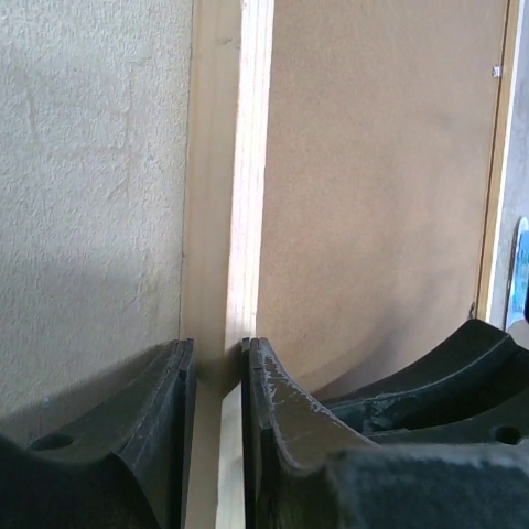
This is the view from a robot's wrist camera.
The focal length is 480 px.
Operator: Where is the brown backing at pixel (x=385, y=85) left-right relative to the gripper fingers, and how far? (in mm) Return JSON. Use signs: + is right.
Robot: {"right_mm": 77}
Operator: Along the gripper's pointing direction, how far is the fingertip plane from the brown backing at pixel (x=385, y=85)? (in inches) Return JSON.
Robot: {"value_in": 5.6}
